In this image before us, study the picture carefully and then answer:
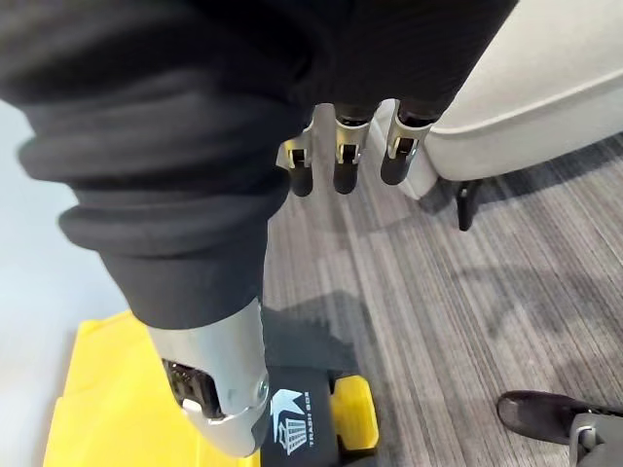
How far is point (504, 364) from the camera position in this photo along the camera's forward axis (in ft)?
1.628

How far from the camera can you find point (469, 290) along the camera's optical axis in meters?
0.567

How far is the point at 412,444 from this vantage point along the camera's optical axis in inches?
19.89

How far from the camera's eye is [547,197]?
570 mm

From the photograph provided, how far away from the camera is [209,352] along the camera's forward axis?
67 mm

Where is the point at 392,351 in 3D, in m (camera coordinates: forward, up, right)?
(0.582, -0.213, 0.177)

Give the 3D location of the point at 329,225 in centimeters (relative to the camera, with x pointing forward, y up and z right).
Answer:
(80.4, 5.3, 7.2)

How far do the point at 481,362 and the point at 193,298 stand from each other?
0.595 m

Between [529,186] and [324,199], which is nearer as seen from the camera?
[529,186]

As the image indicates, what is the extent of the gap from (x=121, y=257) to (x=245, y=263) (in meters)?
0.023

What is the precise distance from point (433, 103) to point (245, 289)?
0.084 metres

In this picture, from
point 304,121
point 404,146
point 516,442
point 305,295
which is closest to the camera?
point 304,121

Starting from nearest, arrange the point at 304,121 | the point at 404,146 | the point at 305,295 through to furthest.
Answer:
1. the point at 304,121
2. the point at 404,146
3. the point at 305,295

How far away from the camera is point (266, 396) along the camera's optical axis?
0.279ft

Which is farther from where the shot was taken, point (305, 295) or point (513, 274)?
point (305, 295)

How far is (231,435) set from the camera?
80 millimetres

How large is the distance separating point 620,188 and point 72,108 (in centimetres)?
77.3

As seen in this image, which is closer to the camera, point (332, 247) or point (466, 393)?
point (466, 393)

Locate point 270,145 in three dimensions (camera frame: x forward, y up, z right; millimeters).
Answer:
(55, 18, -6)

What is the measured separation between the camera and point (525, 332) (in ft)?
1.645

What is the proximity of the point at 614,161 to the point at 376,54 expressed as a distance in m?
0.749

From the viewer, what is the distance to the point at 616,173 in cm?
52.8

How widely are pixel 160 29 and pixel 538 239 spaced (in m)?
0.687
